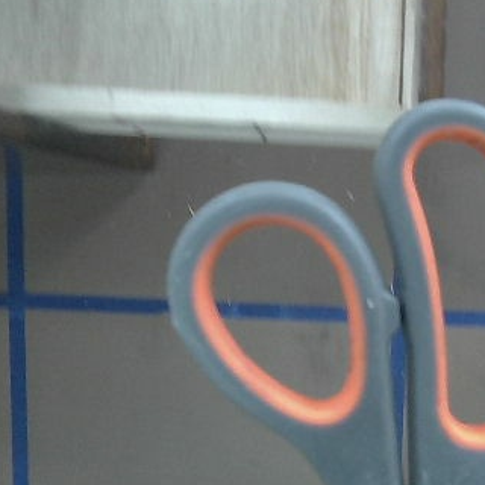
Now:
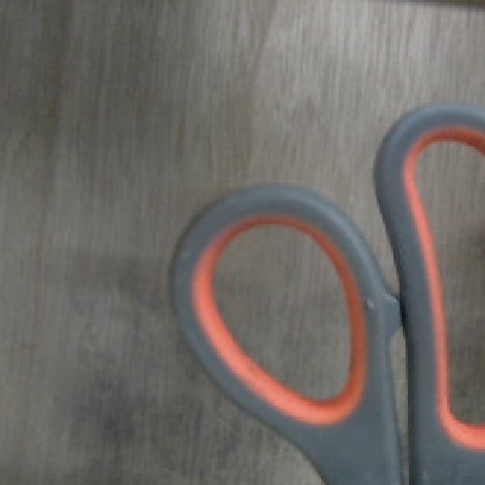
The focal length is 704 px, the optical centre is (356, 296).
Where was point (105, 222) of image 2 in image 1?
out of view
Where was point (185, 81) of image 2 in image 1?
out of view
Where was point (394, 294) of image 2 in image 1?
moved
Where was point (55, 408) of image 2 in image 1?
out of view
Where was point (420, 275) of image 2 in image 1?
moved
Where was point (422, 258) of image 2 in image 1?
moved
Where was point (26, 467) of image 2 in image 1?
out of view
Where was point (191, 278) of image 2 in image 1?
moved
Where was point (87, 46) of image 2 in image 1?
out of view
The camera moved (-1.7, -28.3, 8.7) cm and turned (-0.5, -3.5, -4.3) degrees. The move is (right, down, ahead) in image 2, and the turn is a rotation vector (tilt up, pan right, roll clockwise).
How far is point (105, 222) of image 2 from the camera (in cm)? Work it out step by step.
In image 1: out of view, so can't triangulate
Depth by eye ≈ 18.8 cm
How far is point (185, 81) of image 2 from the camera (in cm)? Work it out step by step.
In image 1: out of view, so can't triangulate
Depth by eye ≈ 18.3 cm
